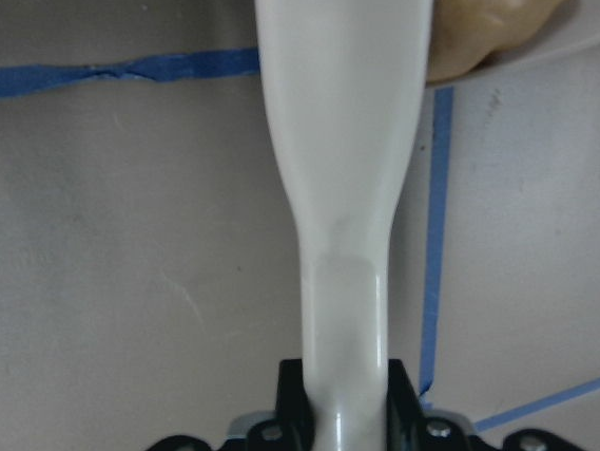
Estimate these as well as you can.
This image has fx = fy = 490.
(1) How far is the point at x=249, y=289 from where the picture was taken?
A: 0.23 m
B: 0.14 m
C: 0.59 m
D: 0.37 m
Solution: A
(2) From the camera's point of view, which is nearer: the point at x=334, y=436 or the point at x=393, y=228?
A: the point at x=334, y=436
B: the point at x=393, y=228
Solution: A
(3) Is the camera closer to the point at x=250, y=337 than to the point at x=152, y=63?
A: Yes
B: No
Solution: B
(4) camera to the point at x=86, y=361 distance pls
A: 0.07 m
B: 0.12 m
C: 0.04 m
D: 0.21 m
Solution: D
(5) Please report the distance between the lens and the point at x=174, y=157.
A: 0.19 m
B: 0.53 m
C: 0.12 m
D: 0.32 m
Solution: A
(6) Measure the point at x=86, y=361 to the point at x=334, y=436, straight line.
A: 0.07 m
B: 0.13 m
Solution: B
